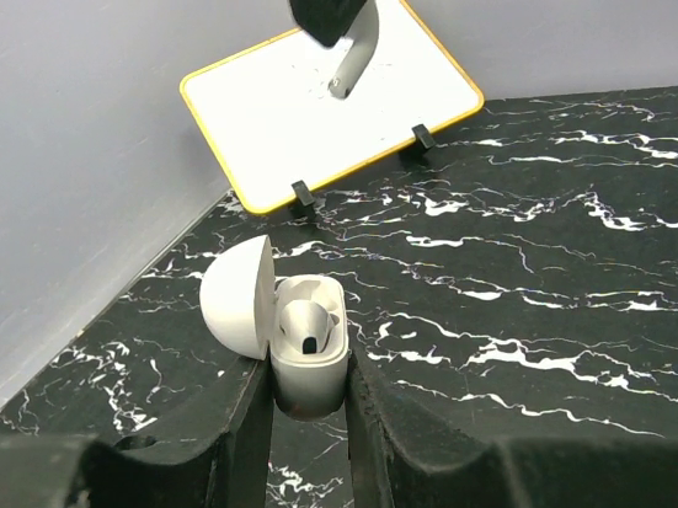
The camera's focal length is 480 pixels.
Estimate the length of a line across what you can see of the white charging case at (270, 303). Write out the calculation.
Physical size ~ 4.8 cm
Opposite edges: (224, 252), (345, 384)
Size in the image = sqrt((345 - 224)**2 + (384 - 252)**2) = 179 px
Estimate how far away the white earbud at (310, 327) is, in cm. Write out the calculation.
Physical size ~ 1.4 cm
Opposite edges: (281, 327), (332, 327)
Size in the image = 332 - 281 = 51 px
Depth = focal length * physical size / size in the image = 480 * 1.4 / 51 = 13.2 cm
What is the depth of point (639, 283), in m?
0.324
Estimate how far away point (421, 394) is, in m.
0.312
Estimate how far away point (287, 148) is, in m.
0.526
